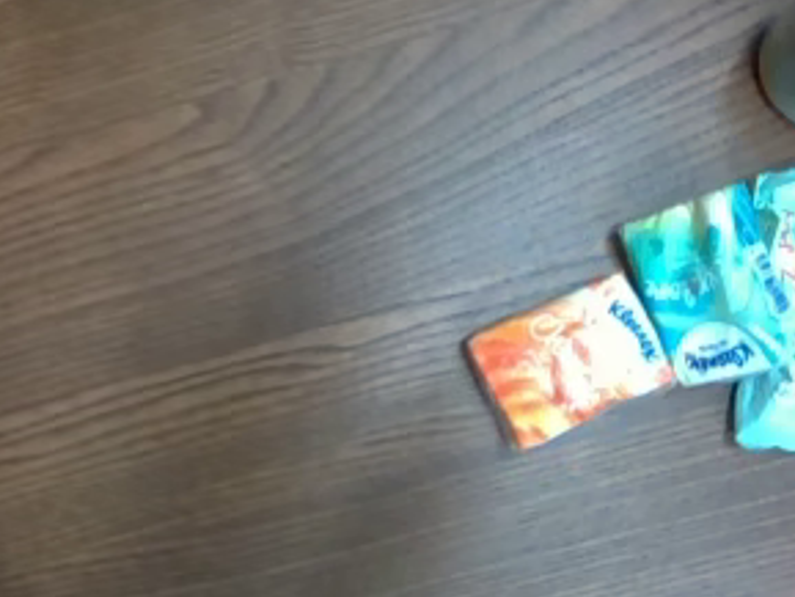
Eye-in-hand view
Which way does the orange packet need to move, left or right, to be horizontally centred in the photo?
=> left
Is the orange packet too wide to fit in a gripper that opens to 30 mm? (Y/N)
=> Y
